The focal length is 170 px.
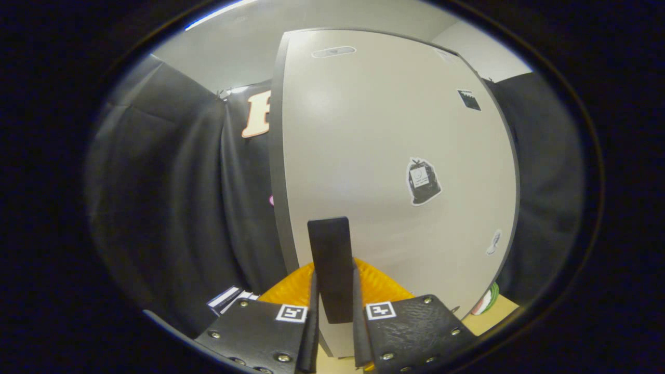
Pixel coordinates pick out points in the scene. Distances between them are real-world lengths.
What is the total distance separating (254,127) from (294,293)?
2.899 ft

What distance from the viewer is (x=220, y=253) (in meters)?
0.567

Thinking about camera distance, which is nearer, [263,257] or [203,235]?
[203,235]

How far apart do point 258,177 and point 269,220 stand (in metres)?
0.223

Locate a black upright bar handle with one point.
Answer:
(329, 249)

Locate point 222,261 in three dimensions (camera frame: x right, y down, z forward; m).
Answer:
(-0.501, 0.338, 0.561)

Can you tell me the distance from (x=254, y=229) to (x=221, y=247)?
0.193 meters

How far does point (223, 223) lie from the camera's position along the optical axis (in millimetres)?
624

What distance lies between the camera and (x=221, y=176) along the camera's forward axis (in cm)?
64.1

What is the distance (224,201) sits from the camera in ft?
2.099

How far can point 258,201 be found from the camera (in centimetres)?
67.4

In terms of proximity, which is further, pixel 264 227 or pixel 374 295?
pixel 264 227

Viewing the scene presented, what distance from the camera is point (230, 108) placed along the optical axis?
690 millimetres

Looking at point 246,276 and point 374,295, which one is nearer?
point 374,295

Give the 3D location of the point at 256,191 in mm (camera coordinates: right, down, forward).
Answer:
(-349, -12, 679)

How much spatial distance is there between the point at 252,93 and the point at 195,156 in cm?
58.7

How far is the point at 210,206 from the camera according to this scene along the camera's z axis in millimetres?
571

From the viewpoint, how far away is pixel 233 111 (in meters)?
0.695
